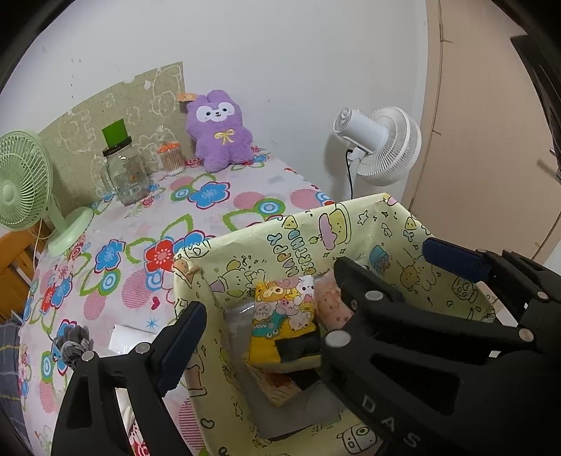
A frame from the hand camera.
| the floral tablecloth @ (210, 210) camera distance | 34 centimeters |
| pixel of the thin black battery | no thin black battery visible |
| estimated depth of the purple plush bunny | 41 centimeters |
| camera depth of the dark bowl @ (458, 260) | no dark bowl visible |
